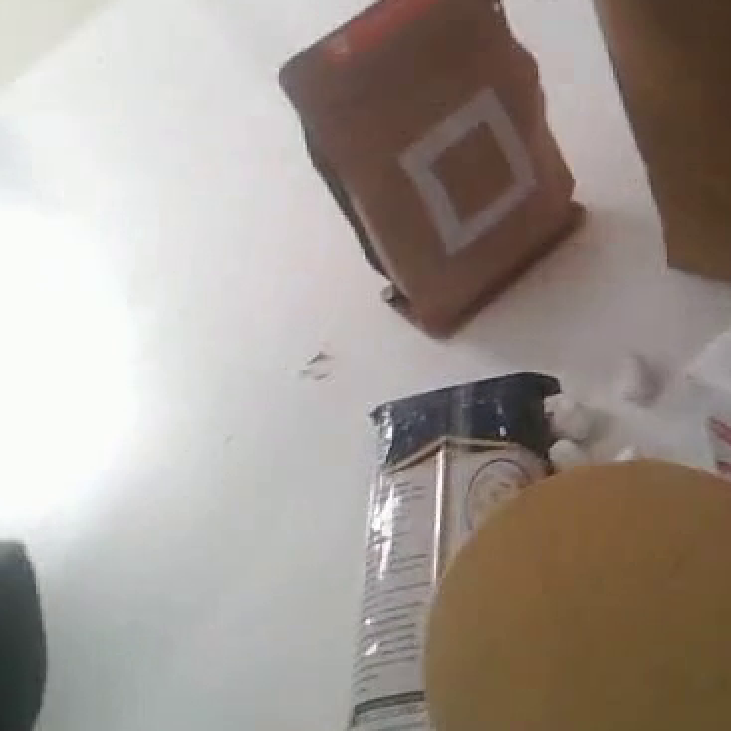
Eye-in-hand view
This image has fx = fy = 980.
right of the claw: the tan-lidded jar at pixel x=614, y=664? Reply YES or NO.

YES

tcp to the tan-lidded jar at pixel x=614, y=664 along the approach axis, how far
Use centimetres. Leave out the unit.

7.4

